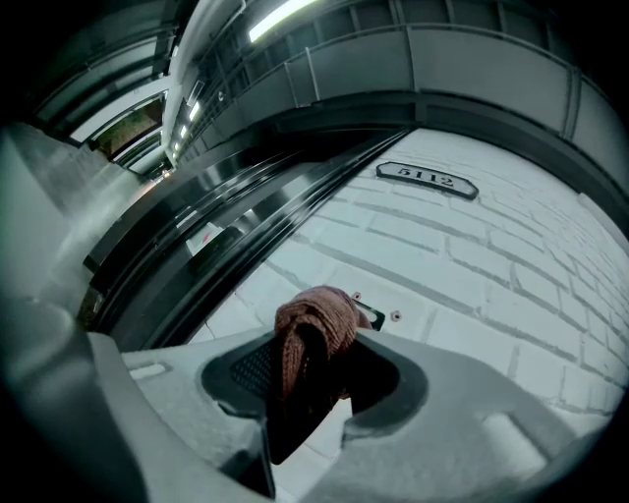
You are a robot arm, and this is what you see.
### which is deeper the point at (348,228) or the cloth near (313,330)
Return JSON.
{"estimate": "point at (348,228)"}

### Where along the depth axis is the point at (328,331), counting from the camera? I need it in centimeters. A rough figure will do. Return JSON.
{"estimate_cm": 7}

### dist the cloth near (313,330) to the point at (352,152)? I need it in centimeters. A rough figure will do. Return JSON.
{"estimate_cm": 51}

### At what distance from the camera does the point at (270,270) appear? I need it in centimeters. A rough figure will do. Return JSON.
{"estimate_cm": 22}

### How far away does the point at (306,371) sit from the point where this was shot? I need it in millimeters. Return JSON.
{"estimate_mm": 70}

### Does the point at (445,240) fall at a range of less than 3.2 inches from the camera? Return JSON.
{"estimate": false}

